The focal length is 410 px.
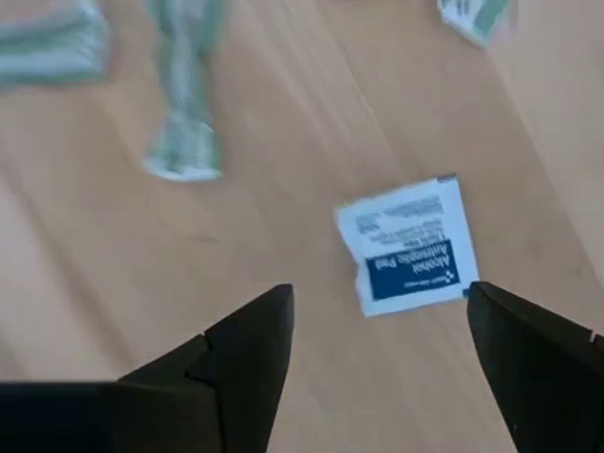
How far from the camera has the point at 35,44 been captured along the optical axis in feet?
0.554

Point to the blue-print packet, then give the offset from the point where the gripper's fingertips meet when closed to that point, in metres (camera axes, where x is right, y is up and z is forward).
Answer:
(410, 246), offset (0.022, 0.012, 0.049)

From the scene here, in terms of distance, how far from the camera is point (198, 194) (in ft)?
0.549

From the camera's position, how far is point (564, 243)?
5.85 inches

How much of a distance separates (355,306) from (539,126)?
0.325ft

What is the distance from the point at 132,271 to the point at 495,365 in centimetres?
14.5

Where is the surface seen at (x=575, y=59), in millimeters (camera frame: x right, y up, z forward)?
(100, 61, 140)

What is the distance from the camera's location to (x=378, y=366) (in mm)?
166

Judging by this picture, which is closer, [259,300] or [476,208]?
[259,300]

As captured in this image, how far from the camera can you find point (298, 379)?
0.563 ft

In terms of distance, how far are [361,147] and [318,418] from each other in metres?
0.115

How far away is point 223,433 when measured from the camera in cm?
6.2

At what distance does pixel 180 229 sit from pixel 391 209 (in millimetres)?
85

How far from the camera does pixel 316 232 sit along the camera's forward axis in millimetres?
162

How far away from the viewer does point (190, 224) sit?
169 mm

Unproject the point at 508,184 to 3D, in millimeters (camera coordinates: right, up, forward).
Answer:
(79, 16, 149)

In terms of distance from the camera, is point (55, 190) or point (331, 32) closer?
point (331, 32)

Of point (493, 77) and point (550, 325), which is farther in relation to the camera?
point (493, 77)
